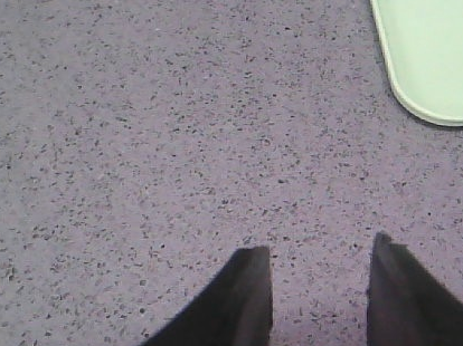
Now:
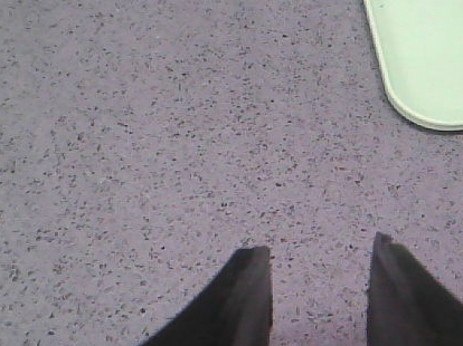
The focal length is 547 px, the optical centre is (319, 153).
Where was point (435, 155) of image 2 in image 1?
[442, 152]
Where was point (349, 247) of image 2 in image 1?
[353, 245]
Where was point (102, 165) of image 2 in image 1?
[100, 161]
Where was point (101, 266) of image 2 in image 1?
[99, 265]
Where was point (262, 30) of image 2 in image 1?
[264, 22]
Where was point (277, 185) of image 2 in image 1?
[280, 182]
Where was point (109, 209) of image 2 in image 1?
[107, 206]
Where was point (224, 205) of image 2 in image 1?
[225, 203]
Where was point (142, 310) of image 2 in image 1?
[141, 311]
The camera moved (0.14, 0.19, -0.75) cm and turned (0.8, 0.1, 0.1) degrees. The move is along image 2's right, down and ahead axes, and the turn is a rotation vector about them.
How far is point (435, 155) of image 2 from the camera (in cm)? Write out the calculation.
Match in image 1: (442, 152)
Lens distortion: small
Without the rotation = (442, 152) rotated by (-0.8, -0.1, -0.1) degrees = (441, 159)
Shift in x = 441 - 435 = 6 px, too small to triangulate
Depth ~ 32.0 cm
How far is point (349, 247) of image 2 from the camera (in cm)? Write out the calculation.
Match in image 1: (353, 245)
Lens distortion: small
Without the rotation = (353, 245) rotated by (-0.8, -0.1, -0.1) degrees = (352, 253)
Shift in y = 253 - 247 = 6 px, too small to triangulate
Depth ~ 28.4 cm
